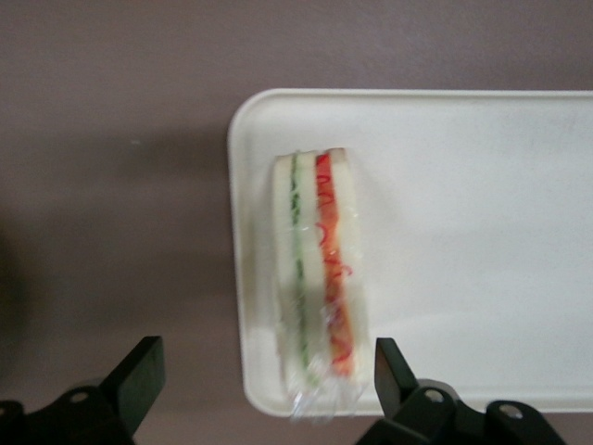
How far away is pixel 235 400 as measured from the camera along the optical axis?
0.32 m

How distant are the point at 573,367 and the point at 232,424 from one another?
30.8 cm

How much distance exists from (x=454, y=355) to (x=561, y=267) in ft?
0.36

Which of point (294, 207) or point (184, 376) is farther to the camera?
point (184, 376)

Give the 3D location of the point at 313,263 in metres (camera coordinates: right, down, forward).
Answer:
(0.008, 0.019, 0.189)

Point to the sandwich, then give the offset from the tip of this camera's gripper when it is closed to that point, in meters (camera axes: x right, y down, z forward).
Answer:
[317, 269], offset (0.022, -0.030, 0.025)

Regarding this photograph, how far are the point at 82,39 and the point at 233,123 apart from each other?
4.13 inches

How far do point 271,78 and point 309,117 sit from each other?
0.116 ft

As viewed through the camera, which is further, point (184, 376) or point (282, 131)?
point (184, 376)

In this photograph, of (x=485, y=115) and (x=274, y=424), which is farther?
(x=274, y=424)

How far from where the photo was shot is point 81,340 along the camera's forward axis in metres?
0.30

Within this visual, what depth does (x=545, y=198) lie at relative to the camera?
26.2 centimetres

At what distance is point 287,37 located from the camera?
226 millimetres

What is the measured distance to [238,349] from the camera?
303 mm

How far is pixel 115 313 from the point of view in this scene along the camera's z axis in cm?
29.0

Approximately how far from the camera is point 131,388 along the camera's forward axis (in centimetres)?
12.0

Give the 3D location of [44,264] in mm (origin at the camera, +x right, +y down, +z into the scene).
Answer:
(-196, 29, 275)

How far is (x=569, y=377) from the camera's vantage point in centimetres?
31.6
